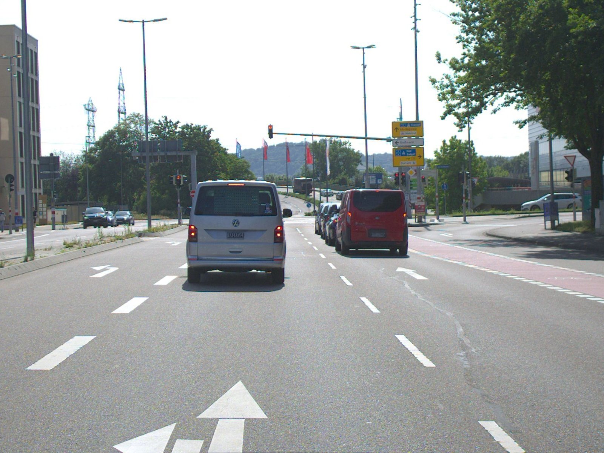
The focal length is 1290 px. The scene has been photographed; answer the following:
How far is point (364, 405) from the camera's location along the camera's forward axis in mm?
9785

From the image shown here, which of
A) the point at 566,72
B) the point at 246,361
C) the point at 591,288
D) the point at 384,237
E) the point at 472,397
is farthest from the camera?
the point at 566,72

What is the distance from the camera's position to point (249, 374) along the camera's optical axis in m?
11.4

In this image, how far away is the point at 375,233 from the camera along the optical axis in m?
38.2

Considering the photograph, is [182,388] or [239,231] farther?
[239,231]

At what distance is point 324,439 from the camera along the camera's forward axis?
8308mm

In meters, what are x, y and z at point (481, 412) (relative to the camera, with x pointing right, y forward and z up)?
(1.32, 9.49, -1.35)

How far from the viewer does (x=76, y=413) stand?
9.16 meters

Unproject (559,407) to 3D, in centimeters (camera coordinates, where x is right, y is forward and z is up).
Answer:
(193, 975, -135)

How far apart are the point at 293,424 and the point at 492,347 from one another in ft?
17.5

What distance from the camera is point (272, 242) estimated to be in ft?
76.8

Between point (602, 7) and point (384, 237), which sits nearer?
point (384, 237)

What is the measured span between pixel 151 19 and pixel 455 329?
48471 millimetres

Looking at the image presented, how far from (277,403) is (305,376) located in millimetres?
1482

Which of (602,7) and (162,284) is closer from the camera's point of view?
(162,284)

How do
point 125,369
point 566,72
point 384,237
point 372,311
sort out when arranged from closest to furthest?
1. point 125,369
2. point 372,311
3. point 384,237
4. point 566,72

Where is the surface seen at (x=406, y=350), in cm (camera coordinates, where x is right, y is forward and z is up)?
(108, 1343, -127)

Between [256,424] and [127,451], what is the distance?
121 cm

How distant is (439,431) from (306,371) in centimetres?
308

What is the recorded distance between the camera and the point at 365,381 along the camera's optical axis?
434 inches

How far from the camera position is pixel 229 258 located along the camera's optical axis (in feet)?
76.7

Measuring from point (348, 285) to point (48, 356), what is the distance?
448 inches

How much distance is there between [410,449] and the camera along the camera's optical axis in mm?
8024
